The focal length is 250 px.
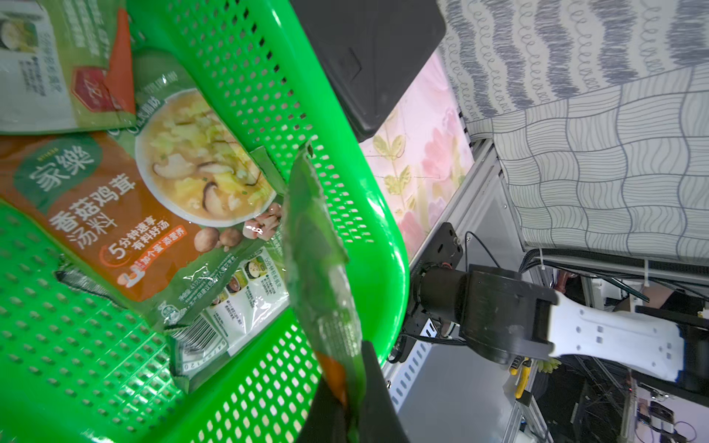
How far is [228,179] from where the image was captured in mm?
192

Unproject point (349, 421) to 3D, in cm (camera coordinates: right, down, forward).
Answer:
(0.0, 5.0, 6.5)

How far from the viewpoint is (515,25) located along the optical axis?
1.188ft

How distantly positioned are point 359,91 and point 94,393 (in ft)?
0.907

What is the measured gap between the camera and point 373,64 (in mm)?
218

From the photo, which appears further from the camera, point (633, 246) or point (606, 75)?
point (633, 246)

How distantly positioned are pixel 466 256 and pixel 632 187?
271 mm

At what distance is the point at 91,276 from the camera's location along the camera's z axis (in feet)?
0.490

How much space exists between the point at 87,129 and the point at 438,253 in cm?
38.8

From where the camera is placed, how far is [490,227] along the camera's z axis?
490 millimetres

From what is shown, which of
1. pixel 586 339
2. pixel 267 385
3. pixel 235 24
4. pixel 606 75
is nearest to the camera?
pixel 235 24

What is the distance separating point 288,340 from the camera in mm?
218

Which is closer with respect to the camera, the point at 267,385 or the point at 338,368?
the point at 338,368

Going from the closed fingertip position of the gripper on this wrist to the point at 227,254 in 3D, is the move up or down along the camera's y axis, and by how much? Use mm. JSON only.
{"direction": "up", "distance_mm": 23}

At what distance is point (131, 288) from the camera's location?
155 mm

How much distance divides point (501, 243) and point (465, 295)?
1.032ft

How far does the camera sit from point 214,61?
17.6cm

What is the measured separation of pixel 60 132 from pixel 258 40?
12.6cm

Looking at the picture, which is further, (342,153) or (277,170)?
(277,170)

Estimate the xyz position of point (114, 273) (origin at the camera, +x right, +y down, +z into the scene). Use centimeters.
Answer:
(-14.3, 3.3, 15.1)

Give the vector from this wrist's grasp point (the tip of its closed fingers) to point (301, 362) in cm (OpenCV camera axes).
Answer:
(-4.0, 6.3, 10.9)

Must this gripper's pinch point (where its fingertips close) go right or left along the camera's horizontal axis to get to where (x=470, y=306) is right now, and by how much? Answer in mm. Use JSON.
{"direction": "right", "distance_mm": 128}

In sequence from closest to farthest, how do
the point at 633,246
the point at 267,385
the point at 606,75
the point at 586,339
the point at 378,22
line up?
the point at 267,385 < the point at 378,22 < the point at 586,339 < the point at 606,75 < the point at 633,246

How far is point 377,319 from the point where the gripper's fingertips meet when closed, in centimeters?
10.7

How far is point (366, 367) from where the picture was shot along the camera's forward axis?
0.079 meters

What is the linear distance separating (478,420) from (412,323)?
322mm

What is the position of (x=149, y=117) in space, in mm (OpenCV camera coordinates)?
(-136, -63, 169)
